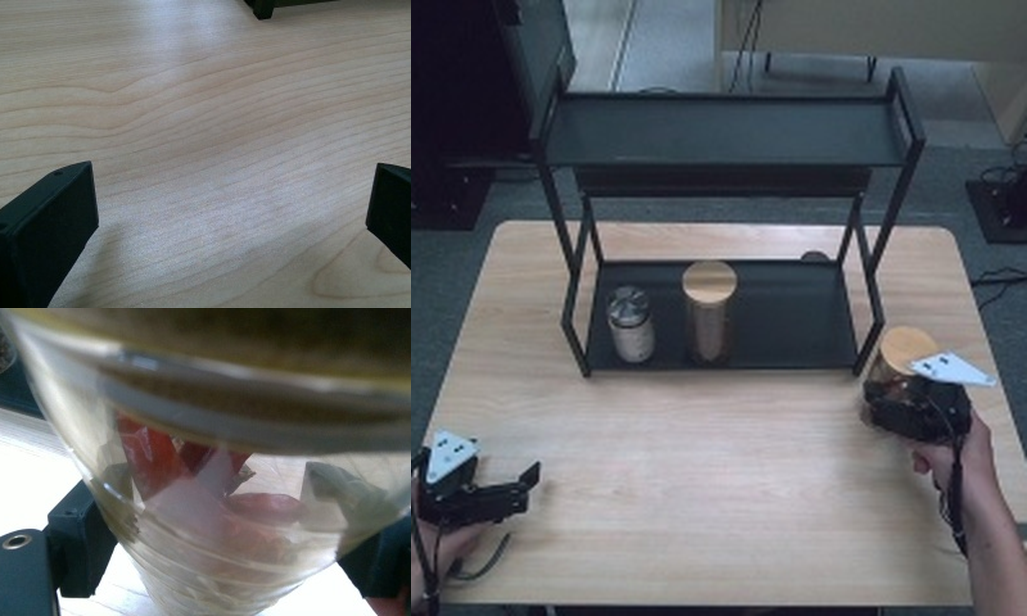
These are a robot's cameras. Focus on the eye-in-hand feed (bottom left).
Work out how far the spot at <17, 553> is from the spot at <62, 480>.
a) 134 millimetres
b) 64 millimetres
-> a)
the depth at the spot at <65, 547>?
a) 68 millimetres
b) 33 millimetres
-> a)
Is the spot at <86, 583> less than 99 millimetres away from where the picture was taken?
a) Yes
b) No
-> a)
how far away is the spot at <62, 480> from the camera in this shot
a) 93 millimetres
b) 180 millimetres
-> b)
Has the spot at <370, 592> got more than 40 millimetres of space between it and the camera?
a) Yes
b) No
-> a)
how far between the spot at <65, 547> and the spot at <370, 592>
a) 52 millimetres
b) 79 millimetres
-> b)
